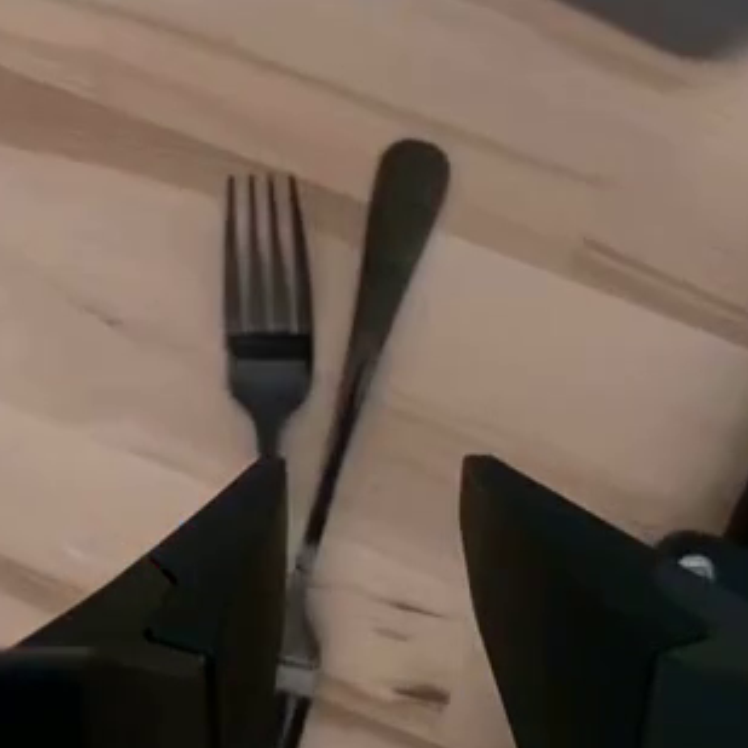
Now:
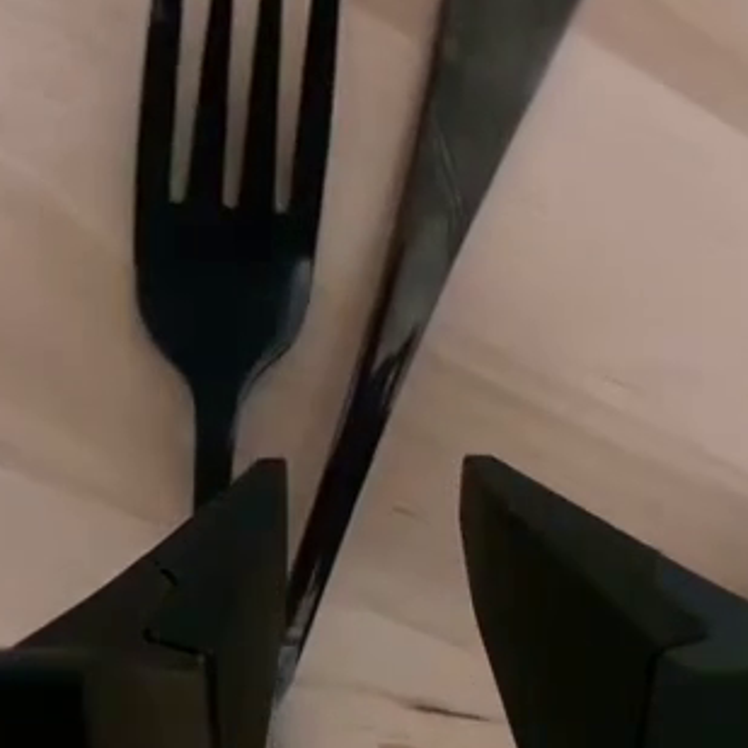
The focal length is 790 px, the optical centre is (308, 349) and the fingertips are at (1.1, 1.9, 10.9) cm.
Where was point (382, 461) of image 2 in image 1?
[354, 459]
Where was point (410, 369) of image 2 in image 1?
[366, 410]
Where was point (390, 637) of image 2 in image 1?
[370, 559]
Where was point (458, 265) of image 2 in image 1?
[384, 354]
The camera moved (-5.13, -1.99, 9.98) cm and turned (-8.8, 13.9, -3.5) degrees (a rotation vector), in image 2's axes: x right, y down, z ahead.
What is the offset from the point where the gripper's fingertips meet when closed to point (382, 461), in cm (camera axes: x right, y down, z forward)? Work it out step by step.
Same point in image 1: (354, 459)
Lens distortion: small
Without the rotation = (354, 459) rotated by (8.8, -13.9, 3.5) degrees = (158, 334)
Parallax in x = 158 − 382 = -224 px
Pixels from centre = 158 − 308 = -150 px
Depth = (focal length × move right − pixels from centre × move ahead) ÷ parallax = (790 × (-5.13) − (-150) × 9.98) ÷ (-224) = (-4052.7 − (-1497)) ÷ (-224) = -2555.7 ÷ (-224) = 11.4 cm
Right of the camera = (x − centre x) × depth ÷ focal length = (382 − 308) × 11.4 ÷ 790 = 1.1 cm
Down from the camera = (y − centre y) × depth ÷ focal length = (461 − 349) × 11.4 ÷ 790 = 1.6 cm
From the fingertips = (right, down, depth) − fingertips = (1.1, 1.6, 11.4) − (1.1, 1.9, 10.9) = (0.0, -0.3, 0.5) cm
Would closing now pinch that exact spot? maybe
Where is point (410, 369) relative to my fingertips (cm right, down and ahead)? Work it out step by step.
Same point in image 1: (366, 410)
Lens distortion: small
Without the rotation = (366, 410) rotated by (8.8, -13.9, 3.5) degrees = (173, 285)
Parallax in x = 173 − 410 = -237 px
Pixels from centre = 173 − 308 = -135 px
Depth = (focal length × move right − pixels from centre × move ahead) ÷ parallax = (790 × (-5.13) − (-135) × 9.98) ÷ (-237) = (-4052.7 − (-1347.3)) ÷ (-237) = -2705.4 ÷ (-237) = 11.4 cm
Right of the camera = (x − centre x) × depth ÷ focal length = (410 − 308) × 11.4 ÷ 790 = 1.5 cm
Down from the camera = (y − centre y) × depth ÷ focal length = (369 − 349) × 11.4 ÷ 790 = 0.3 cm
From the fingertips = (right, down, depth) − fingertips = (1.5, 0.3, 11.4) − (1.1, 1.9, 10.9) = (0.4, -1.6, 0.5) cm
Would closing now pinch that exact spot? maybe
